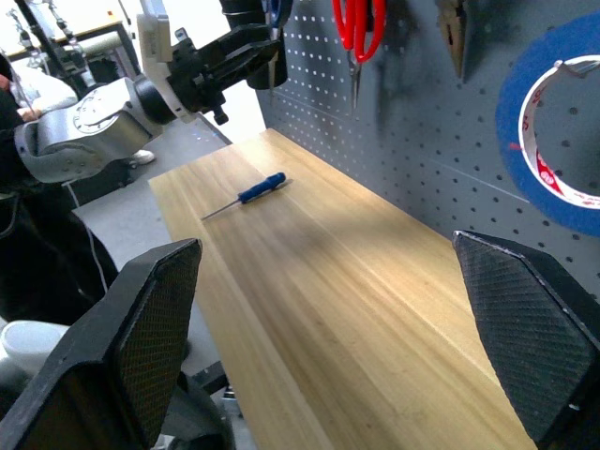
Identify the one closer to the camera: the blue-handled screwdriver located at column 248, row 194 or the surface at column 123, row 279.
surface at column 123, row 279
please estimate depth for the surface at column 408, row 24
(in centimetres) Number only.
32.9
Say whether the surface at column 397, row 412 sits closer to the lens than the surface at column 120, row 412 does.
No
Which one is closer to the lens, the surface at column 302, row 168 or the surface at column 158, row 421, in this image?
surface at column 158, row 421
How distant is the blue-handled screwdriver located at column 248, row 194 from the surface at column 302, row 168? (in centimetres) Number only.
11.3
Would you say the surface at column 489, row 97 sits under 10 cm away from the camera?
No
